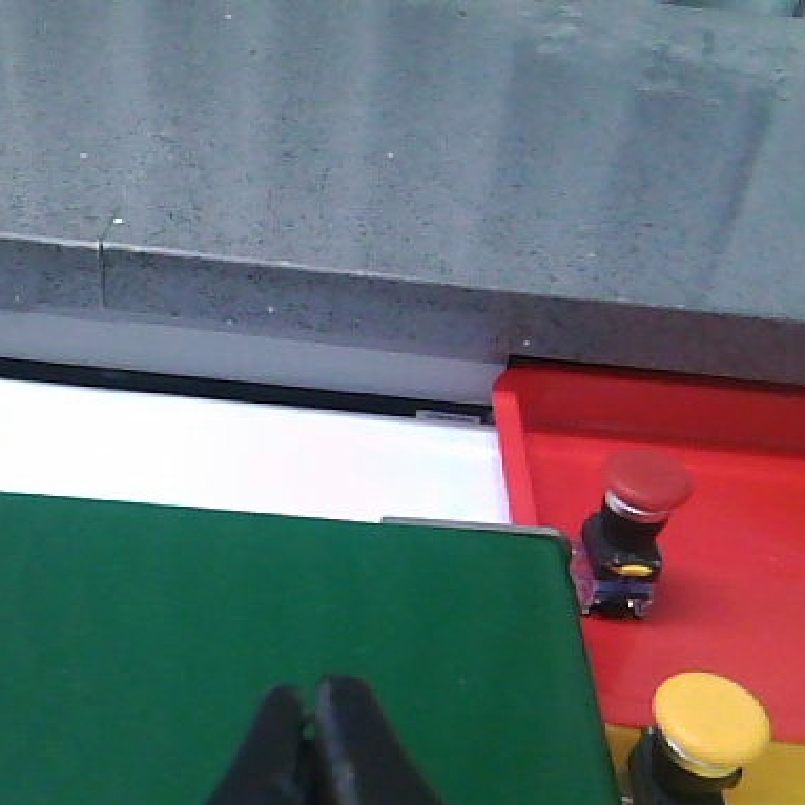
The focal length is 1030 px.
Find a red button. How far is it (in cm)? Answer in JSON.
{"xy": [644, 478], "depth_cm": 44.7}
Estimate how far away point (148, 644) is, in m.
0.365
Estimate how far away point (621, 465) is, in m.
0.454
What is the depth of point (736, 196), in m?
0.655
